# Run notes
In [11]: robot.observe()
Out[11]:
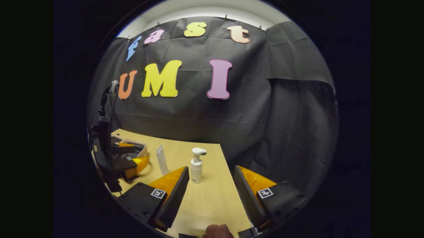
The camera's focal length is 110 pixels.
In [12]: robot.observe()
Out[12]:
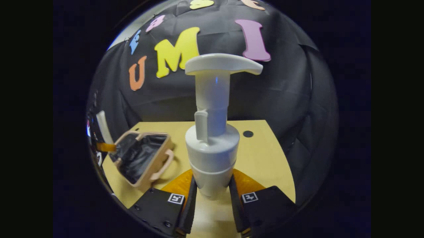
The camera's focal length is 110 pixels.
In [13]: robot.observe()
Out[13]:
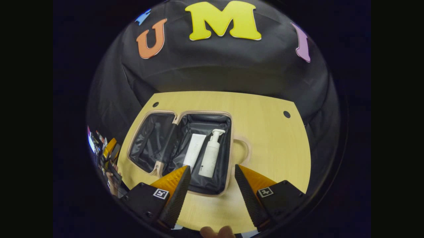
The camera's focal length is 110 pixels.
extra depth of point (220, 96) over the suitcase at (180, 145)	233 millimetres
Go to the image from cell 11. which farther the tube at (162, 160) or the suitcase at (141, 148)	the suitcase
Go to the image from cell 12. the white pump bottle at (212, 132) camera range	76 millimetres
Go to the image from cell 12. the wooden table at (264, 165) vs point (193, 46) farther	point (193, 46)
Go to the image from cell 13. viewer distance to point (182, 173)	114 millimetres
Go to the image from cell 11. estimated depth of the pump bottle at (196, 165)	346 millimetres
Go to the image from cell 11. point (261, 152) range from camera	874 millimetres
